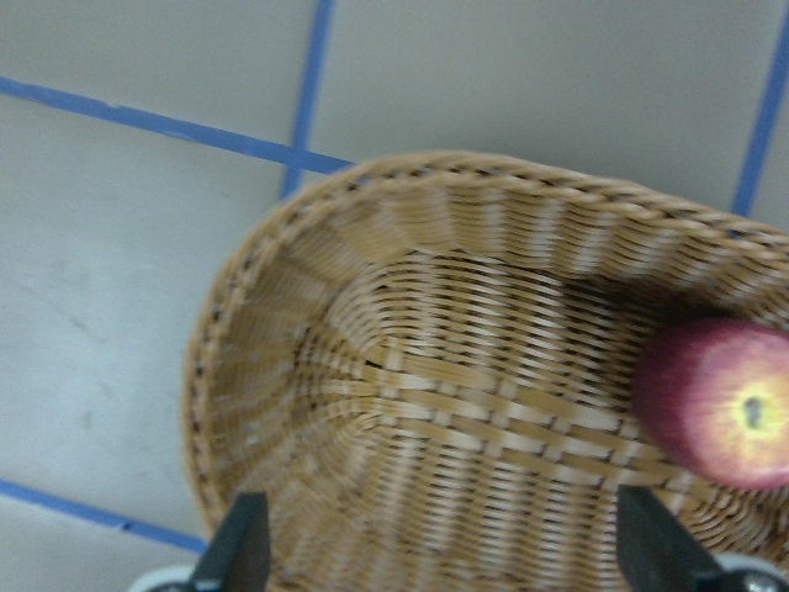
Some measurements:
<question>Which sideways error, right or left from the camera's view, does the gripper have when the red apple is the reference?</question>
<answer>left</answer>
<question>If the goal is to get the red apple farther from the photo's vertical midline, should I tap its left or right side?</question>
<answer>left</answer>
